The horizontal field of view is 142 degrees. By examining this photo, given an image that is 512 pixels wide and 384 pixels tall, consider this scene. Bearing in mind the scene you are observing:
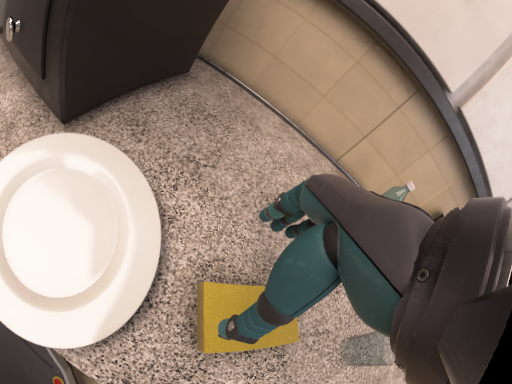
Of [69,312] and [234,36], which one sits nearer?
[69,312]

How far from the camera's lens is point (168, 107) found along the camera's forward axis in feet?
1.16

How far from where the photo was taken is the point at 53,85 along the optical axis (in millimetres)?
157

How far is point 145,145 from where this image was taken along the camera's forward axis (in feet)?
0.93

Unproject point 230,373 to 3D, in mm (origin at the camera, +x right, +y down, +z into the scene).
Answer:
(-30, 212, 175)

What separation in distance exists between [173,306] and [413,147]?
2.344 feet

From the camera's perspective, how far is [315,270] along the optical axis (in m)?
0.07

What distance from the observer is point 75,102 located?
0.20 metres

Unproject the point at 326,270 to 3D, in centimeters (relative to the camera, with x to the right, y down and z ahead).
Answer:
(2.8, 3.1, 7.4)

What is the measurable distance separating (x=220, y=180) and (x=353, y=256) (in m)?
0.29

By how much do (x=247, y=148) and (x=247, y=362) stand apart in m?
0.38

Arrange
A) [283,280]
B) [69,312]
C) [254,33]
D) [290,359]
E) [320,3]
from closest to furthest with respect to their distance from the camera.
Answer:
[283,280] → [69,312] → [290,359] → [320,3] → [254,33]

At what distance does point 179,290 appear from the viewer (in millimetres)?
207

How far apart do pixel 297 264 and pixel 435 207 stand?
0.84m

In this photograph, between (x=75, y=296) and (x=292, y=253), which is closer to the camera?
(x=292, y=253)

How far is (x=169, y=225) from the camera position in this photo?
0.24 metres

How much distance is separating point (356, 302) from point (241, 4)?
2.211 feet

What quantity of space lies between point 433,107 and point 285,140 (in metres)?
0.45

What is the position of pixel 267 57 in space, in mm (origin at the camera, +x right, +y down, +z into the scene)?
(33, -383, 504)

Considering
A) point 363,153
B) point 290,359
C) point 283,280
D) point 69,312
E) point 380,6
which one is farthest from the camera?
point 363,153

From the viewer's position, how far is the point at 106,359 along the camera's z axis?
11.7cm

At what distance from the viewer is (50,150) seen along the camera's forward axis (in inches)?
6.63
